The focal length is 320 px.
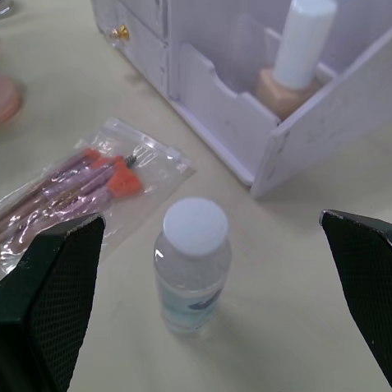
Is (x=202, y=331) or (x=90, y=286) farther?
(x=202, y=331)

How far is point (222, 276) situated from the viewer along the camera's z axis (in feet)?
0.421

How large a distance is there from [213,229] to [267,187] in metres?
0.135

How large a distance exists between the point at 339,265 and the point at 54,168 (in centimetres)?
21.3

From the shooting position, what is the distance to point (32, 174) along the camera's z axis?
237 mm

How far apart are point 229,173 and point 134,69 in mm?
155

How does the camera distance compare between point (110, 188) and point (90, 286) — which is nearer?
point (90, 286)

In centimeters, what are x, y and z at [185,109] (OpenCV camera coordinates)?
(-0.8, -7.2, 26.9)

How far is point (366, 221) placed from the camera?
0.275 feet

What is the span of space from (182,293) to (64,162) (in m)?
0.165

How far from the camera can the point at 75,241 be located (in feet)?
0.251

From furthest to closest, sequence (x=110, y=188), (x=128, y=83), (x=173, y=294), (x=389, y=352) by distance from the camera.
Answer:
1. (x=128, y=83)
2. (x=110, y=188)
3. (x=173, y=294)
4. (x=389, y=352)

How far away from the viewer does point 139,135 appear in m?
0.266

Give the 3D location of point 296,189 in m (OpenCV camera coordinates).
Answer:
(0.074, -0.005, 0.242)

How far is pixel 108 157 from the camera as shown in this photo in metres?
0.249

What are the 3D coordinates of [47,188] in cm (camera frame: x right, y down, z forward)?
(-10.7, -0.5, 22.9)

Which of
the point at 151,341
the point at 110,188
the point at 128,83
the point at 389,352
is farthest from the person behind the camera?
the point at 128,83

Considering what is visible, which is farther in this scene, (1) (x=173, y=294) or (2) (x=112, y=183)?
(2) (x=112, y=183)

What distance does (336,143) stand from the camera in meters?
0.251

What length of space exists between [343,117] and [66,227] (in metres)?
0.200

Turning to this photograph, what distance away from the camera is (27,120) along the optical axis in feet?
0.884

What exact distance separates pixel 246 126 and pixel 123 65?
0.576ft

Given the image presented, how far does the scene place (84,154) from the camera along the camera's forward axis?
0.249 m
